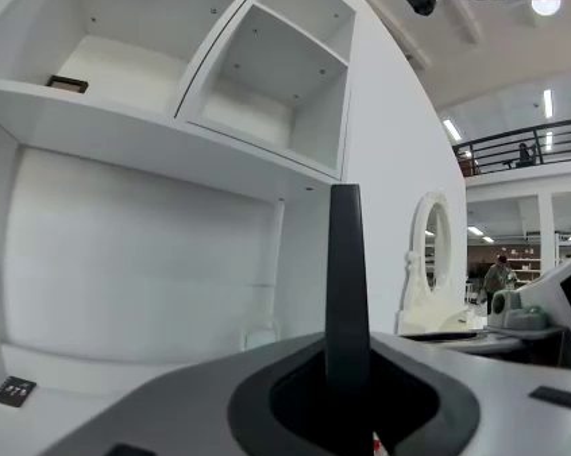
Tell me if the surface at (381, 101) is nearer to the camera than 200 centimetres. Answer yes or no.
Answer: Yes
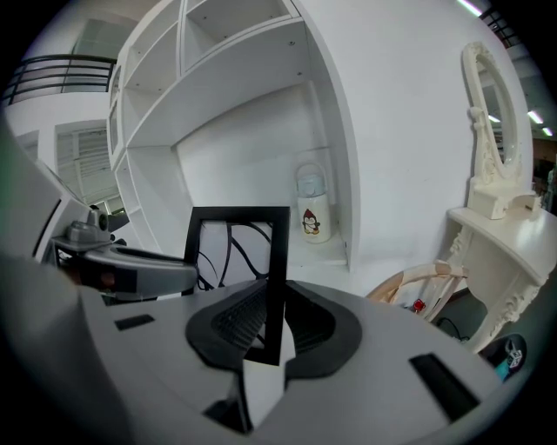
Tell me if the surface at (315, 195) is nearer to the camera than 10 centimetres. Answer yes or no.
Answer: No
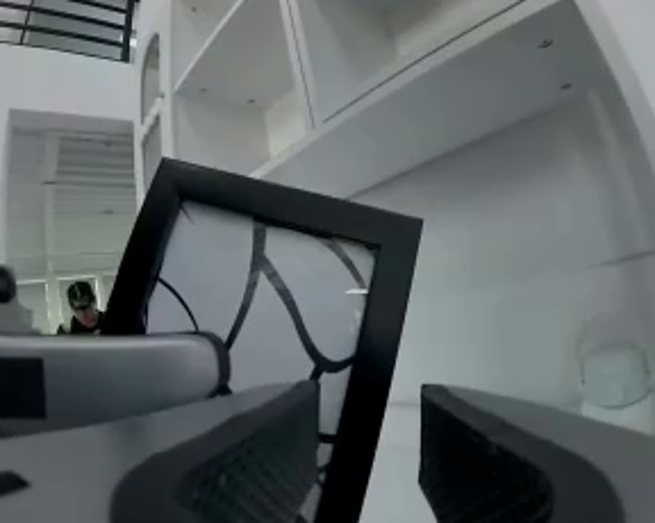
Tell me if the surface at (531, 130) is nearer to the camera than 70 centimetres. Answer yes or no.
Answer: Yes
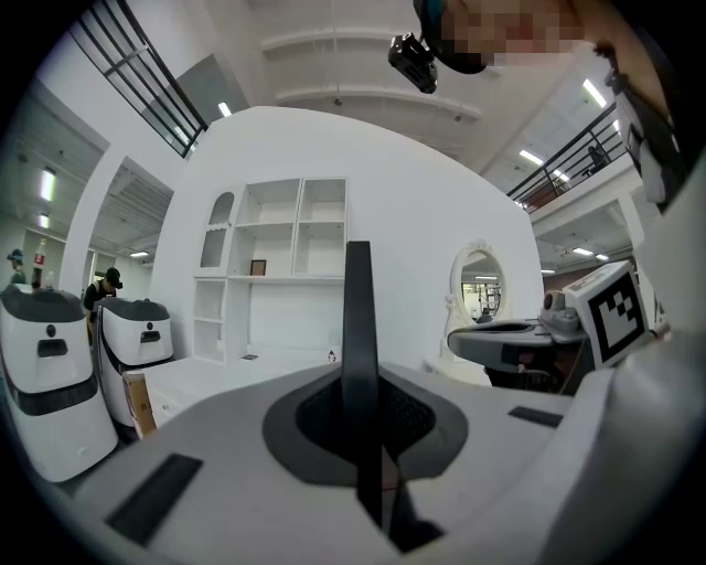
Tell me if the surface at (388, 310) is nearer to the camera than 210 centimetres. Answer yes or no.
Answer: Yes
